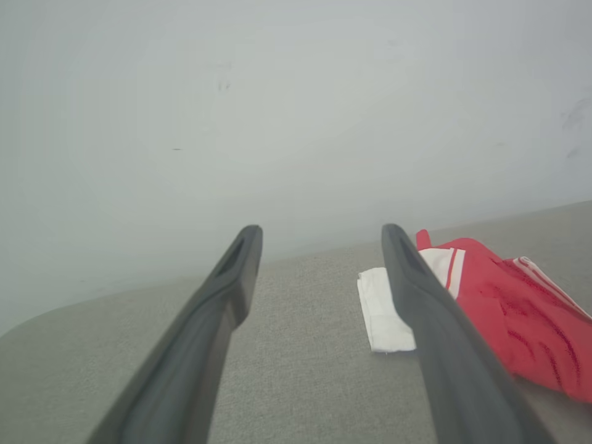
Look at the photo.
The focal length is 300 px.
Operator: Quick one: depth of the garment at (544, 332)? Roughly is fine.
Robot: approximately 0.22 m
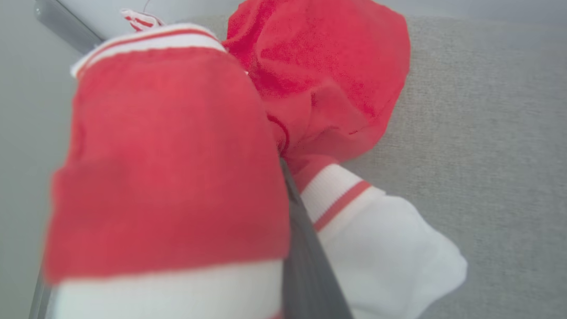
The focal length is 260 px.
Operator: Quick one: depth of the grey worktop at (513, 148)? Roughly is fine.
Robot: approximately 0.18 m
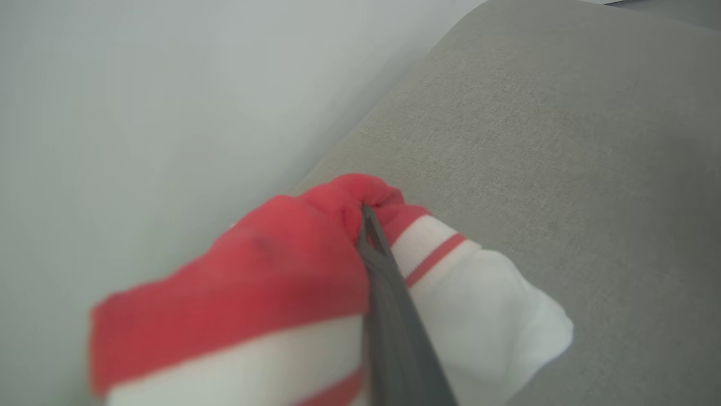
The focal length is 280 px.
Operator: Quick one: depth of pixel (275, 140)? Roughly is fine.
Robot: approximately 0.49 m
